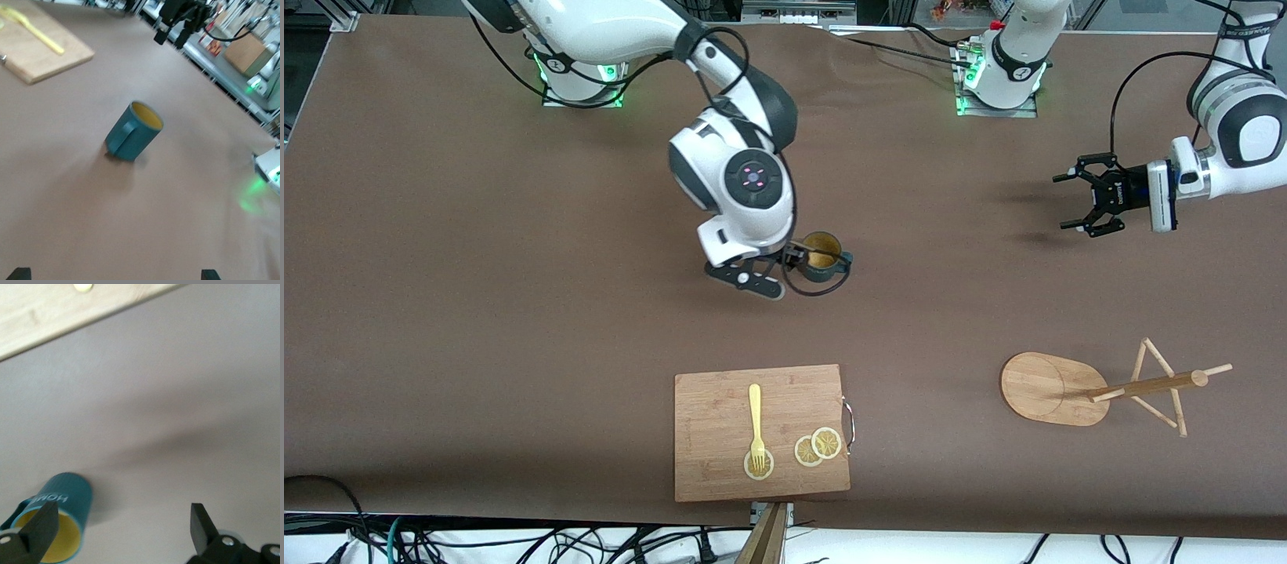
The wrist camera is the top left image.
the cup @ (133, 129) depth estimate (centimetres): 52.1
side shift to align with the cup @ (133, 129) (centimetres; positive means right): 0.6
